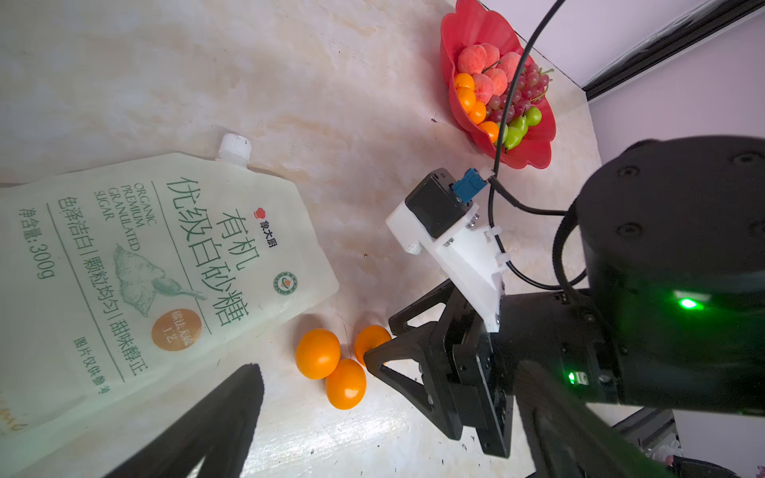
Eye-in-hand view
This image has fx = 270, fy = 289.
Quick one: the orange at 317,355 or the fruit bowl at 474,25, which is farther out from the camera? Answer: the fruit bowl
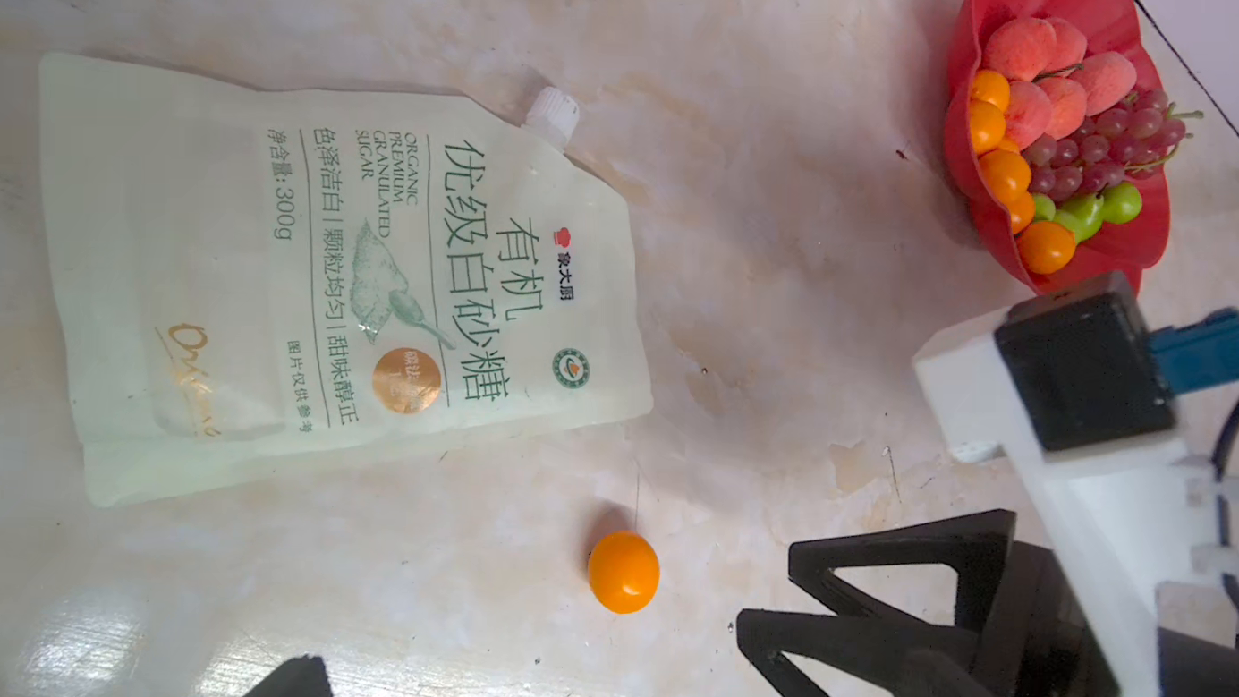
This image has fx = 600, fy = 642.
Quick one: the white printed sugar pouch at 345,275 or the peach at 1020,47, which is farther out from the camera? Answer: the peach
